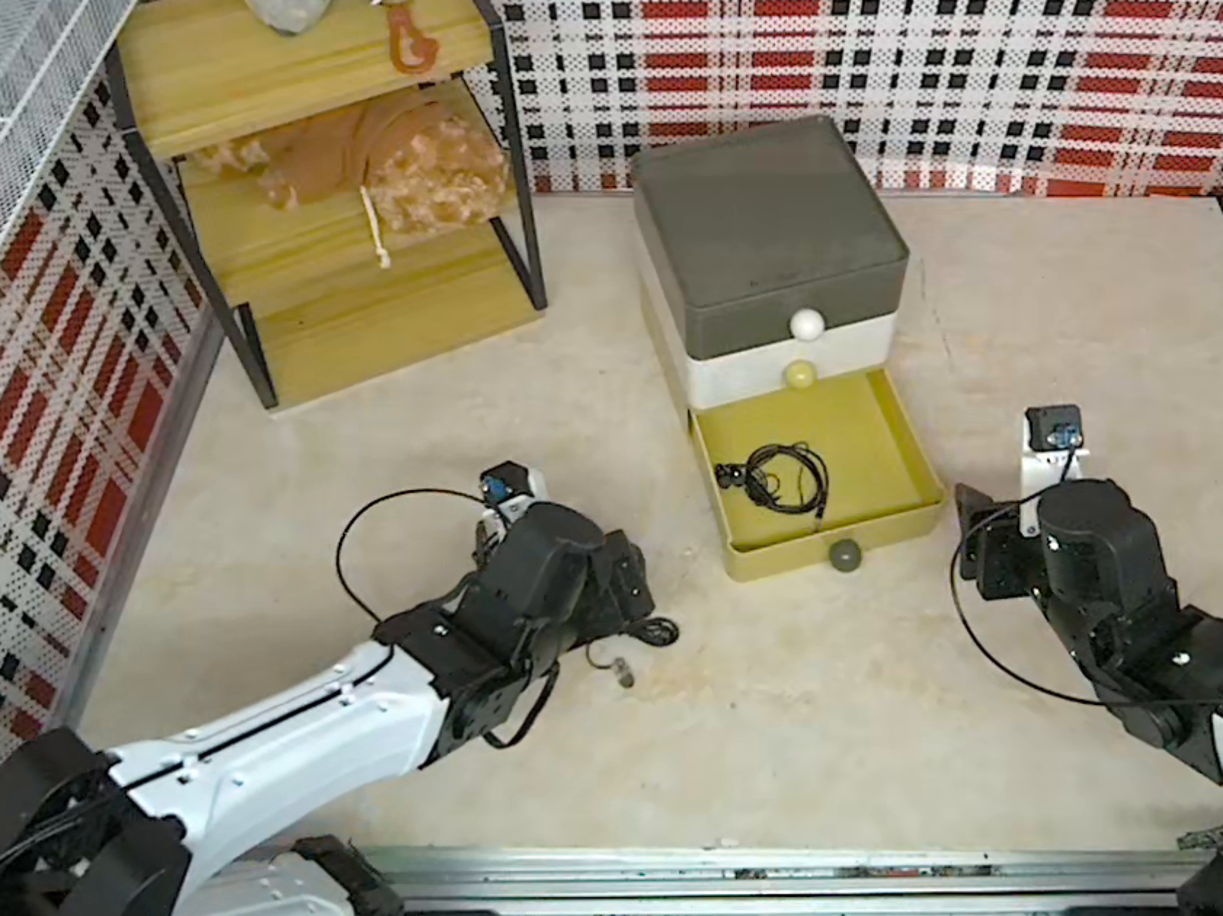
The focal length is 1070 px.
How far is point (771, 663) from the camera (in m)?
0.898
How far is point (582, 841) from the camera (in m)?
0.808
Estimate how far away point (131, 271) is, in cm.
106.6
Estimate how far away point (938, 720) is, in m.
0.873
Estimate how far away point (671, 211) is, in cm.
93.4
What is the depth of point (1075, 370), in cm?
108.2
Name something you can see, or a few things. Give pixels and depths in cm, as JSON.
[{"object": "white middle drawer", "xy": [865, 346], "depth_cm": 94.1}, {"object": "orange small toy", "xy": [413, 51], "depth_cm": 87.2}, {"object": "wooden three-tier shelf", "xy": [346, 197], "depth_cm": 96.7}, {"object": "tan plush toy", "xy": [428, 160], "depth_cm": 90.0}]
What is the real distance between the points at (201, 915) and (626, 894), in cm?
35.0
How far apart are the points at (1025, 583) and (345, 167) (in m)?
0.644
